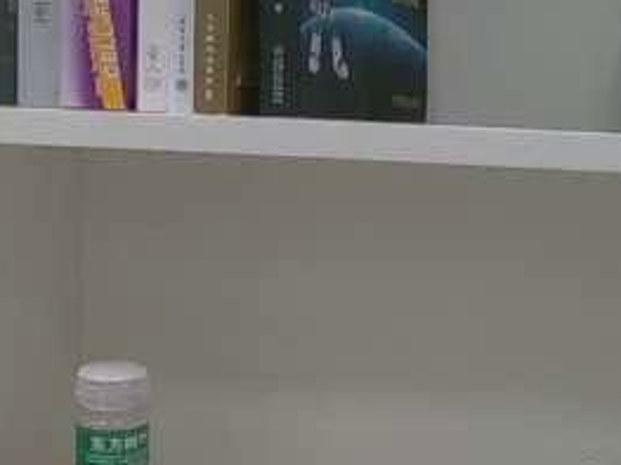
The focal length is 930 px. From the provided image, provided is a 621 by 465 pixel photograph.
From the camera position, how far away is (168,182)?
67.9cm

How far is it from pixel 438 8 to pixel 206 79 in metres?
0.227

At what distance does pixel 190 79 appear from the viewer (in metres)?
0.483

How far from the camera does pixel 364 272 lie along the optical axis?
669mm

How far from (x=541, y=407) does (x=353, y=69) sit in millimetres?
290

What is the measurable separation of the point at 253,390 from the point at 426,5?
11.84 inches

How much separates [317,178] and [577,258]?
191 mm

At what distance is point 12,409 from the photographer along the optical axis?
0.587 metres

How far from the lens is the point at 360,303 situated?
2.202 ft

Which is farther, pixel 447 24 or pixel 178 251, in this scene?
pixel 178 251

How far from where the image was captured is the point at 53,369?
644 millimetres

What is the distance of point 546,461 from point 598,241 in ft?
0.537

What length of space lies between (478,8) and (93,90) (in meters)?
0.274

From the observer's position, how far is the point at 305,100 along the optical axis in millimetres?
486

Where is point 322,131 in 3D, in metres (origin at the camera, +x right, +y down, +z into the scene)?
(0.006, -0.046, 0.433)

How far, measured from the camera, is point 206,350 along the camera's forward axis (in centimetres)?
68.9

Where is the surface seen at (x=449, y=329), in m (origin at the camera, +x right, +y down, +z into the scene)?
(0.101, 0.070, 0.665)

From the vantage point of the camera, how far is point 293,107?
1.576 feet

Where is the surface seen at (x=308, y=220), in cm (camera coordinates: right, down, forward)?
(-0.1, -0.8, 67.0)
